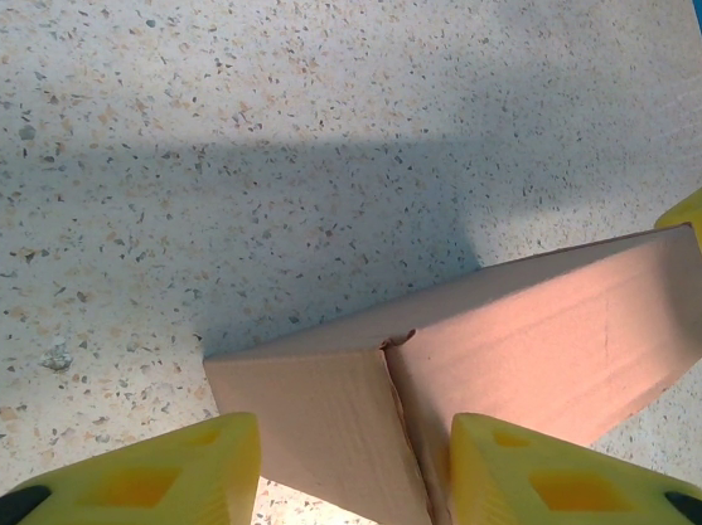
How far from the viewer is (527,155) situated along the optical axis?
305 mm

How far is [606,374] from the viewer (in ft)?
0.42

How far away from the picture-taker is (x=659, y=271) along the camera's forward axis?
15.3 cm

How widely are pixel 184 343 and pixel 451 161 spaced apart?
0.17m

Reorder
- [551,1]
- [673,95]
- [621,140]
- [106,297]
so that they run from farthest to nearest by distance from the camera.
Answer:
[673,95], [621,140], [551,1], [106,297]

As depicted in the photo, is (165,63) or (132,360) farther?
(165,63)

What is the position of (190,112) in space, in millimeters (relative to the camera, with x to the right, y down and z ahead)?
(-61, -57, 184)

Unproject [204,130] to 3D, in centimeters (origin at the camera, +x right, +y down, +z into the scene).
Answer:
(-5.6, -5.1, 18.6)

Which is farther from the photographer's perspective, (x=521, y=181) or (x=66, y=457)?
(x=521, y=181)

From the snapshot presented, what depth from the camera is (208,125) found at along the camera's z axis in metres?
0.19

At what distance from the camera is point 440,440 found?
93 mm

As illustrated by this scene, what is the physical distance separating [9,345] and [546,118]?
0.32 metres

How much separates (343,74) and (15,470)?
0.646ft

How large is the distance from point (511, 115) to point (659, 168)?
198 millimetres

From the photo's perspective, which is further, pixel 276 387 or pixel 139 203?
pixel 139 203

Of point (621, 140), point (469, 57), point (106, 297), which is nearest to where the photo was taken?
point (106, 297)

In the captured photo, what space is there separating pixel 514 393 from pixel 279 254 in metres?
0.11

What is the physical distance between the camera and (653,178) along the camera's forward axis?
403 mm

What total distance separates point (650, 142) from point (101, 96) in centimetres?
42.3

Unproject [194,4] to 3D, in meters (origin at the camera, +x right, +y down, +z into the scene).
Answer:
(-0.062, -0.103, 0.193)

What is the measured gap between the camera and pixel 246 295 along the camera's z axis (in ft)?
0.61

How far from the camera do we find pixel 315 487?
131mm

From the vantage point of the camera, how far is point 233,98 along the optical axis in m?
0.20
